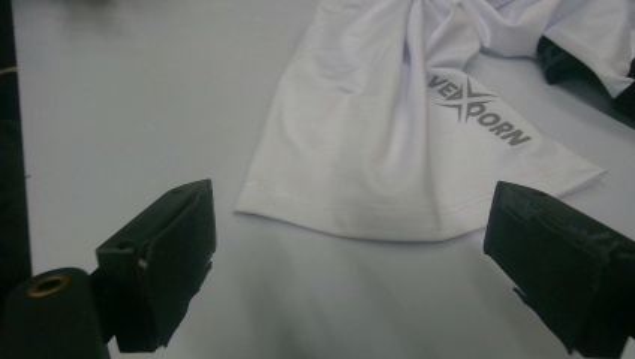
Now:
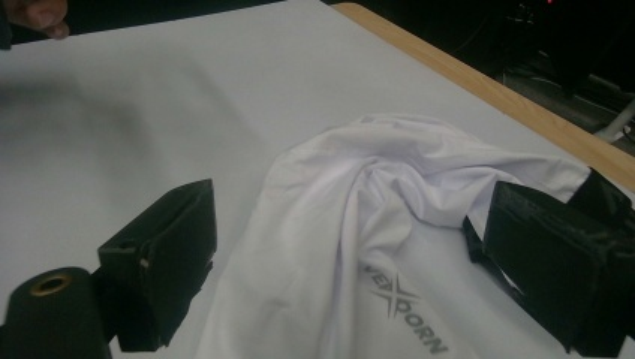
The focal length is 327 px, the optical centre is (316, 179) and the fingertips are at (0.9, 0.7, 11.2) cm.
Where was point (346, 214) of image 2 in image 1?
[411, 18]
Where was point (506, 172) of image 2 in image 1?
out of view
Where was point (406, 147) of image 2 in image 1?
out of view
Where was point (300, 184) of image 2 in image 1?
[358, 5]
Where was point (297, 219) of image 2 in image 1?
[356, 33]
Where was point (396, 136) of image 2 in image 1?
out of view
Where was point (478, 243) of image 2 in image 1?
[561, 53]
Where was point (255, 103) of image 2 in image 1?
out of view
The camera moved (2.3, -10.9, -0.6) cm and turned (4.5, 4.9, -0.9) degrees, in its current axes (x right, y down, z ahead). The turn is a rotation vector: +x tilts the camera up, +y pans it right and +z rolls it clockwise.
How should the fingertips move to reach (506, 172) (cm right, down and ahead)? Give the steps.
In image 1: out of view, so can't triangulate
Estimated depth ≈ 24.9 cm
Right of the camera = (x - centre x) · depth / focal length = (506 - 316) · 24.9 / 327 = 14.5 cm
Down from the camera = (y - centre y) · depth / focal length = (172 - 179) · 24.9 / 327 = -0.5 cm
Offset = (right, down, depth) - fingertips = (14.5, -0.5, 24.9) - (0.9, 0.7, 11.2) = (13.6, -1.2, 13.7) cm
Between the fingers? no
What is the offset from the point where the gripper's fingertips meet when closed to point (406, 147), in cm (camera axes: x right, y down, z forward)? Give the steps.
In image 1: out of view, so can't triangulate
Estimated depth ≈ 26.7 cm
Right of the camera = (x - centre x) · depth / focal length = (406 - 316) · 26.7 / 327 = 7.3 cm
Down from the camera = (y - centre y) · depth / focal length = (147 - 179) · 26.7 / 327 = -2.6 cm
Offset = (right, down, depth) - fingertips = (7.3, -2.6, 26.7) - (0.9, 0.7, 11.2) = (6.4, -3.3, 15.5) cm
Between the fingers? no
